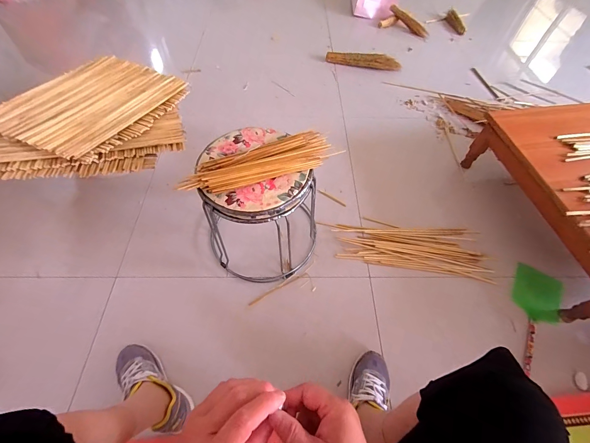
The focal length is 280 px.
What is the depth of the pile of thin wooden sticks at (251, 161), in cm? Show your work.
Opposite edges: (177, 185), (330, 144)
Physical span ≈ 37.7 cm
Span in pixels = √((330 − 177)² + (185 − 144)²) = 158 px
Depth = focal length × physical span ÷ span in pixels = 280 × 37.7 ÷ 158 = 66.8 cm
